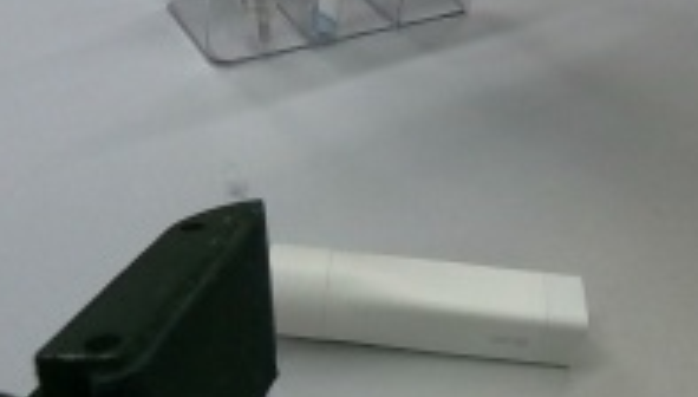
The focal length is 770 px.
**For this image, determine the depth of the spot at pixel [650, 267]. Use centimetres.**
It's roughly 24.0 centimetres from the lens.

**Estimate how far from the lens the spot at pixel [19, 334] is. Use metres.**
Roughly 0.214 metres.

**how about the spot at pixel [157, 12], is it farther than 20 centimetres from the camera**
yes

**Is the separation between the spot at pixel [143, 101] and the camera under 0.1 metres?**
no

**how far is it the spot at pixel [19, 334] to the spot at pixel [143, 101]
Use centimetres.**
I get 10.8 centimetres.

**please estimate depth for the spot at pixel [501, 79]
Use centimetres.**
32.1 centimetres.

